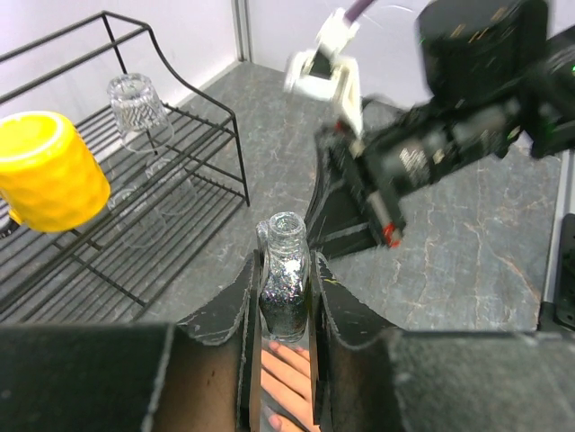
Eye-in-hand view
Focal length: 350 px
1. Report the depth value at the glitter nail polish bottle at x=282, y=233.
11.7 cm from the camera.
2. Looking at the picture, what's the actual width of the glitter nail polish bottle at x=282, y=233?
I'd put it at 1.5 cm.
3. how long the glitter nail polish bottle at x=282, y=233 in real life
4.6 cm or so.
